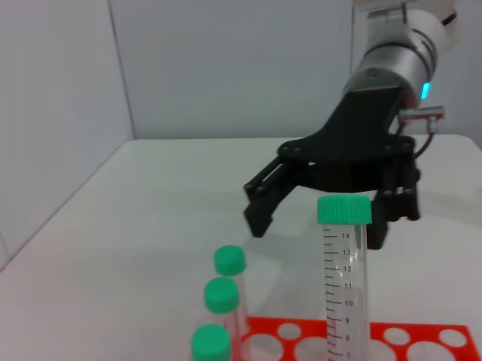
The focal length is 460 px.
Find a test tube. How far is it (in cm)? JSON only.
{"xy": [209, 341], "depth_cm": 22.9}
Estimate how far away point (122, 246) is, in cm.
51.2
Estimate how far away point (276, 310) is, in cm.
40.7
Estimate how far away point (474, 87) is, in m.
0.735
